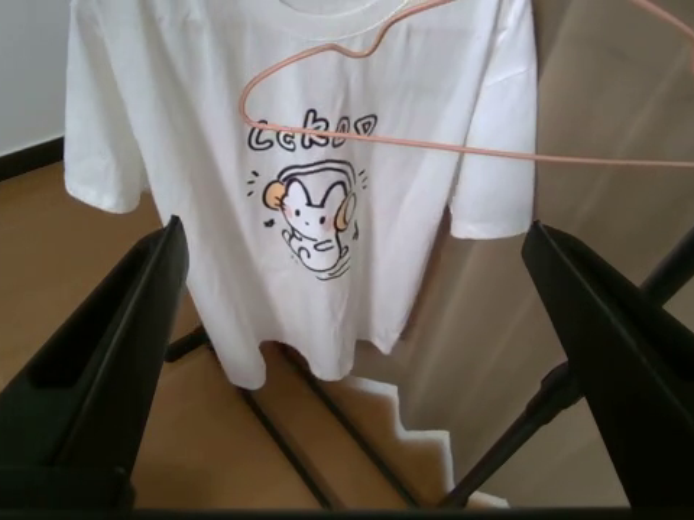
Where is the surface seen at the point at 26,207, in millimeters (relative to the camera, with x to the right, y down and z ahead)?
(-1112, -184, 1552)

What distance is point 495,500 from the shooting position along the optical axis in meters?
1.059

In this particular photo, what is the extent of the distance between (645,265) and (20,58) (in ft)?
5.877

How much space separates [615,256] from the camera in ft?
1.831

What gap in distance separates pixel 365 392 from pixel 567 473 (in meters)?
0.529

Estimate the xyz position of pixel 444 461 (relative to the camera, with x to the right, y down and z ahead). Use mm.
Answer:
(238, 492, 1144)

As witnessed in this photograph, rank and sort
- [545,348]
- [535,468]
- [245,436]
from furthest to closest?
[245,436] → [535,468] → [545,348]

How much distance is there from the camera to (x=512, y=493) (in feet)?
3.369

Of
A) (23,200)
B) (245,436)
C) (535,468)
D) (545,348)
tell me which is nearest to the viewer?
(545,348)

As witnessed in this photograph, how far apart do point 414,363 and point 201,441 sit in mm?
550

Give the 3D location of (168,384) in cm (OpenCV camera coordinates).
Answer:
(-46.8, 32.8, 119.8)

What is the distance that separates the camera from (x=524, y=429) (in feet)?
1.634

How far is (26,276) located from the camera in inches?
53.48

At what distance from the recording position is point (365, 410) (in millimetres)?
1222

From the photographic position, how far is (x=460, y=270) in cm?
75.0

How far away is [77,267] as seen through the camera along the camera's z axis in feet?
4.623

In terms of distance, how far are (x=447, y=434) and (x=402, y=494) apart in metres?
0.179

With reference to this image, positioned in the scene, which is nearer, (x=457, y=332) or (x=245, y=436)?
(x=457, y=332)

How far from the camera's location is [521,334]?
0.798m

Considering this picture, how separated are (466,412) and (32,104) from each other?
1.687 m

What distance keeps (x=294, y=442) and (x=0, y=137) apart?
1.444 m

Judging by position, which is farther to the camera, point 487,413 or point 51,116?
point 51,116

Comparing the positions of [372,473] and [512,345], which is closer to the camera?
[512,345]
